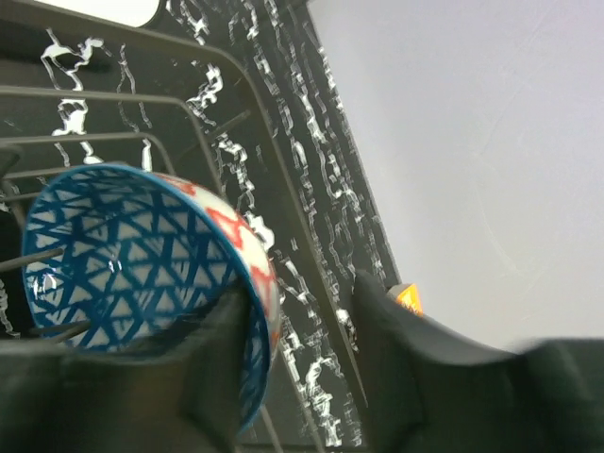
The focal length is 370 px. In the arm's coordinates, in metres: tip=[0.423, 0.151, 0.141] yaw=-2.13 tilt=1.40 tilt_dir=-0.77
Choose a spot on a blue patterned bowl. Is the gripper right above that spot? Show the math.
Blue patterned bowl: at (123, 255)
Going straight down, the gripper lands at: (140, 321)
Gap right in the picture ≈ -0.045 m
Gap up in the picture ≈ 0.015 m
Picture right, in the arm's axes = (cos(yaw), sin(yaw)) = (cos(-2.13), sin(-2.13)) = (-0.531, -0.848)
Picture up, in the arm's axes = (-sin(yaw), cos(yaw)) = (0.848, -0.531)
Move = gap right × picture right + gap up × picture up = -0.045 × (-0.531, -0.848) + 0.015 × (0.848, -0.531) = (0.037, 0.030) m
Goal = tip + move = (0.423, 0.151) + (0.037, 0.030) = (0.460, 0.181) m
Length of the move = √(0.037² + 0.030²) = 0.048 m
Lined up (within 0.02 m)? 0.048 ≥ 0.02, so no
